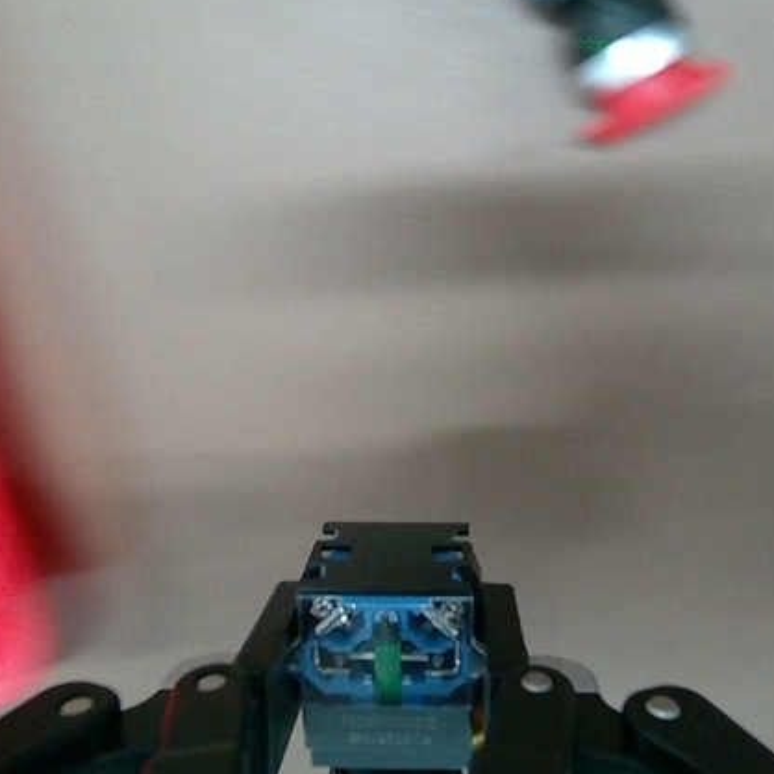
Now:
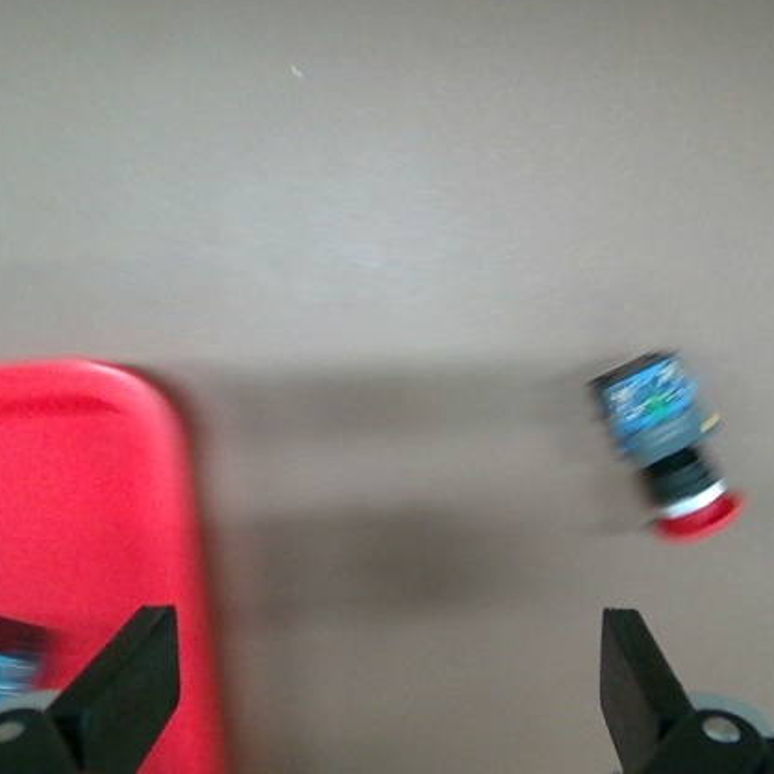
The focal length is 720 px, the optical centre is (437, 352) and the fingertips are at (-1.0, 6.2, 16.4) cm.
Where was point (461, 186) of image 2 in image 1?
out of view
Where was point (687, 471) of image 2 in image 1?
[631, 11]
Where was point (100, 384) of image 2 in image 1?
out of view
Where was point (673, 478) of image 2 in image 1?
[606, 24]
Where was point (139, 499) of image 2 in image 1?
out of view
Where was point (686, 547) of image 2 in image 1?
[629, 146]
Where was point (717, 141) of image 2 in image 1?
out of view
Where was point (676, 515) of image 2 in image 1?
[611, 87]
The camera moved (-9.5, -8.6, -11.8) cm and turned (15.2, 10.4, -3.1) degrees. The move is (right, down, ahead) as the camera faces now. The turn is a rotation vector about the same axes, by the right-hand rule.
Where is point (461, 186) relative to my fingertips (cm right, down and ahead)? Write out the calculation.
Match in image 1: out of view, so can't triangulate
Depth by eye: about 32.0 cm
Right of the camera = (x - centre x) * depth / focal length = (461 - 437) * 32.0 / 720 = 1.1 cm
Down from the camera = (y - centre y) * depth / focal length = (186 - 352) * 32.0 / 720 = -7.4 cm
Offset = (right, down, depth) - fingertips = (1.1, -7.4, 32.0) - (-1.0, 6.2, 16.4) = (2.1, -13.6, 15.6) cm
Between the fingers? no
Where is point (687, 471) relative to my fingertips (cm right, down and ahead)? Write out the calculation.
Match in image 1: (631, 11)
Lens distortion: small
Without the rotation = (631, 11) rotated by (-15.2, -10.4, 3.1) degrees = (497, 236)
Disparity in y = 236 - 471 = -235 px
Pixels from centre = 236 - 352 = -116 px
Depth = (focal length * move down - pixels from centre * move ahead) / disparity = (720 * (-8.6) - (-116) * (-11.8)) / (-235) = (-6192 - 1368.8) / (-235) = -7560.8 / (-235) = 32.2 cm
Right of the camera = (x - centre x) * depth / focal length = (687 - 437) * 32.2 / 720 = 11.2 cm
Down from the camera = (y - centre y) * depth / focal length = (471 - 352) * 32.2 / 720 = 5.3 cm
Offset = (right, down, depth) - fingertips = (11.2, 5.3, 32.2) - (-1.0, 6.2, 16.4) = (12.2, -0.9, 15.8) cm
Between the fingers? no
